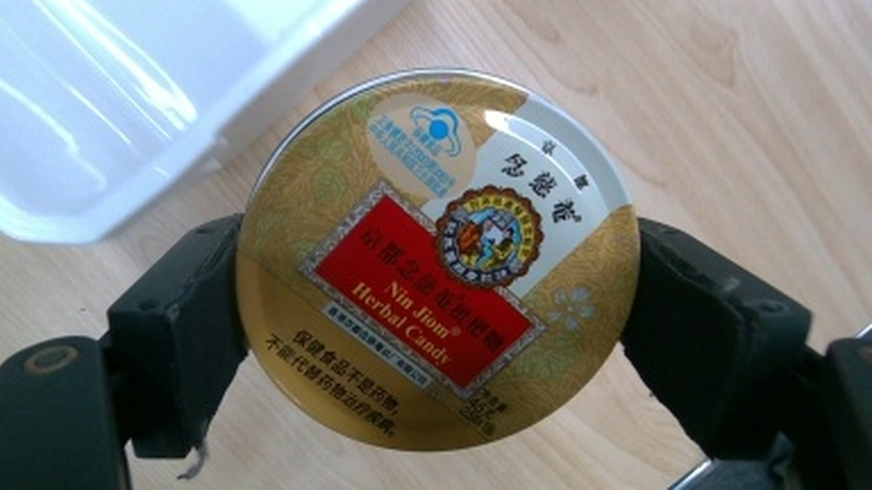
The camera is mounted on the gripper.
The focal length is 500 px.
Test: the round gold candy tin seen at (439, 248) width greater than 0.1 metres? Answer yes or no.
no

